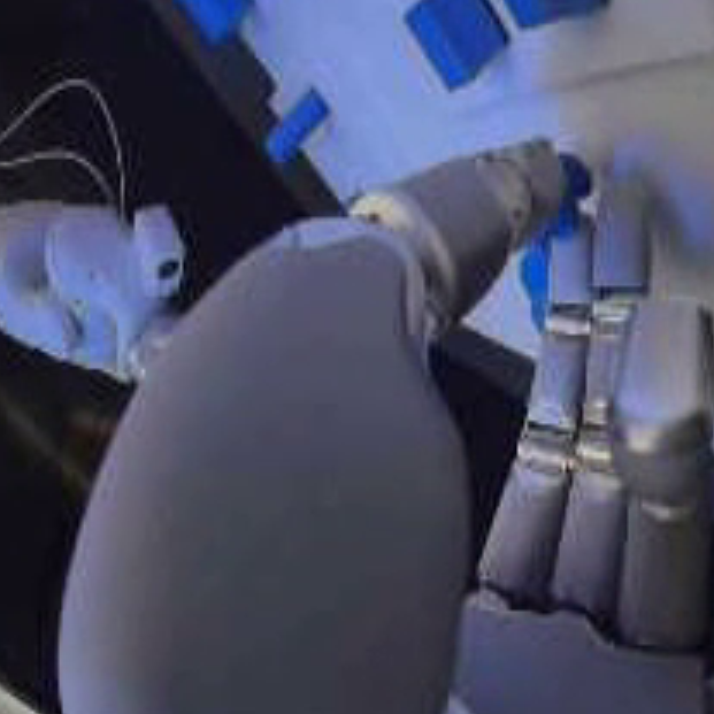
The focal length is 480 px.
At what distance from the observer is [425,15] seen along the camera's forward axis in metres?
0.10

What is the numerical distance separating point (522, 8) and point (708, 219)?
6.7cm

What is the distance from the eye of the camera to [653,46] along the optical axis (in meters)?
0.07

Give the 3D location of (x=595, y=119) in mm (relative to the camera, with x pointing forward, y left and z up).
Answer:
(107, -62, 52)

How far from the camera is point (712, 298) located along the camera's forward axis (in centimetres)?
10.9

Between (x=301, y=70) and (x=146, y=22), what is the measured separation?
0.46m

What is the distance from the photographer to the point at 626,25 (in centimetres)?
7.6

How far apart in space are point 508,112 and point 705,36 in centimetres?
7.7

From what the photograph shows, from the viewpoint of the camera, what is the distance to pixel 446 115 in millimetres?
165

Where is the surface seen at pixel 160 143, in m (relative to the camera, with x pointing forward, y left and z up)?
(0.612, 0.284, 0.234)

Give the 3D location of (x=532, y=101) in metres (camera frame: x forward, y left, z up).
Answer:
(0.123, -0.050, 0.061)

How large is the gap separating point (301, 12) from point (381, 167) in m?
0.08

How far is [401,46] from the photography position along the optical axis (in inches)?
6.17

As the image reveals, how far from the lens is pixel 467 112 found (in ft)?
0.50

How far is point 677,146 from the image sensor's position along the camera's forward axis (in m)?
0.09

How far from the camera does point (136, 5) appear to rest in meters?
0.55
